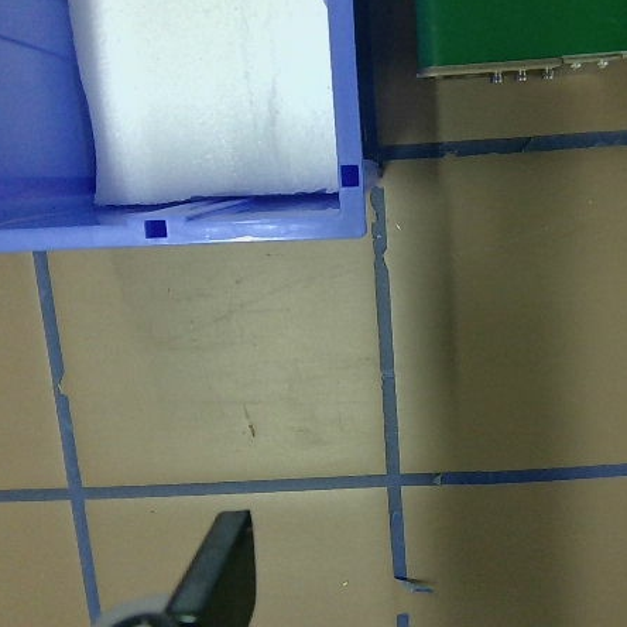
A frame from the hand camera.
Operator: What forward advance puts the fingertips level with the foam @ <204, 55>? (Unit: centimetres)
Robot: 26.4 cm forward.
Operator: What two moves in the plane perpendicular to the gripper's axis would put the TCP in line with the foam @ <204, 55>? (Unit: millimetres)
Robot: Move the gripper 134 mm left and 174 mm up.
